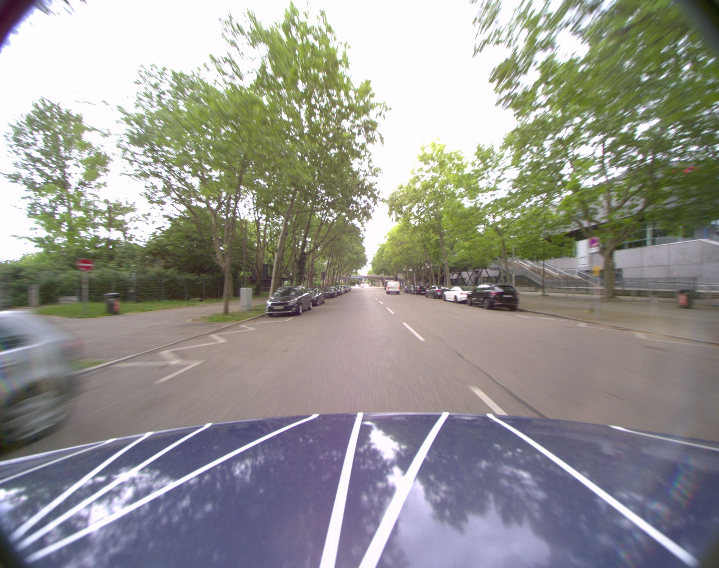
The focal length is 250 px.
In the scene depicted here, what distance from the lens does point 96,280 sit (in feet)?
53.2

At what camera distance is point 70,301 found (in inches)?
635

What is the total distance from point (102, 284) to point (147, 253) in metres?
5.59

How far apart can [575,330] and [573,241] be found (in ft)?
74.4

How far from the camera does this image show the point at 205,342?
7870 millimetres

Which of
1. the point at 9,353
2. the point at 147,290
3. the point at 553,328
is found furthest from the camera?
the point at 147,290

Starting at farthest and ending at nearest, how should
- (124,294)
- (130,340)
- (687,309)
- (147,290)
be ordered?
(147,290)
(124,294)
(687,309)
(130,340)

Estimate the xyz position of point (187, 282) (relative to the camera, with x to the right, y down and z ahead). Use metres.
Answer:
(-15.41, -0.37, 22.48)

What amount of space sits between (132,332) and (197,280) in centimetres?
1606

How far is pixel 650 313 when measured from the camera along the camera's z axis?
11.8m

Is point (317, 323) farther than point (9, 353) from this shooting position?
Yes

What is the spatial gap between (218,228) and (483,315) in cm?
3178

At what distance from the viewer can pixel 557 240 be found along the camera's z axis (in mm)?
26088

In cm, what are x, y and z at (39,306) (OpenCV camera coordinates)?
(-1880, 118, 1477)

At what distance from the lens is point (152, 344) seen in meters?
7.57

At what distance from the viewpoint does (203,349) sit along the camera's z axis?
7.13 meters

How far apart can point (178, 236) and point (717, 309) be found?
39267 millimetres

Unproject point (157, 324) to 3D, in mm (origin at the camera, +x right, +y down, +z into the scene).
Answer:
(-8974, 1658, 11112)

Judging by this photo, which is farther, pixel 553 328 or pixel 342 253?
pixel 342 253

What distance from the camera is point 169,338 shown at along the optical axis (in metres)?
8.43

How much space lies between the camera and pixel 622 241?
18.4m

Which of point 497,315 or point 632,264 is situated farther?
point 632,264

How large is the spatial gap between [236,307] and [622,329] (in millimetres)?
20902
